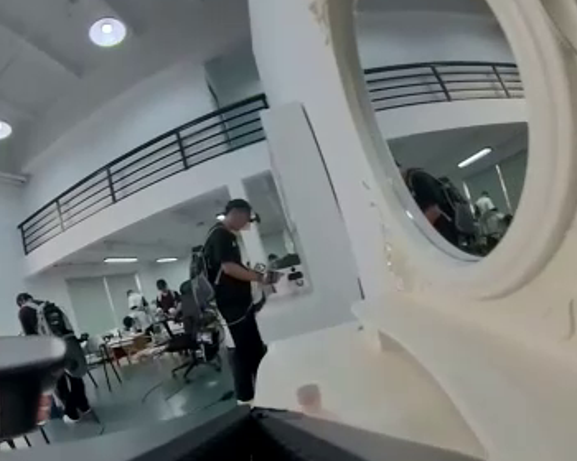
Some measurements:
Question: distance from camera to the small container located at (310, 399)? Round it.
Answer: Its depth is about 0.3 m.

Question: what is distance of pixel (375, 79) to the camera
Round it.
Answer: 0.6 m.

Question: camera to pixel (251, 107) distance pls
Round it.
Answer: Around 3.9 m.

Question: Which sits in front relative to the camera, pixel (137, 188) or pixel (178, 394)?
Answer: Looks like pixel (178, 394).

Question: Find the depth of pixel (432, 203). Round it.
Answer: Somewhere near 0.5 m.

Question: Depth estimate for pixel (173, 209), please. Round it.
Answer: About 3.8 m.

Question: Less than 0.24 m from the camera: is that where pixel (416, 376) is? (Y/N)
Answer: N

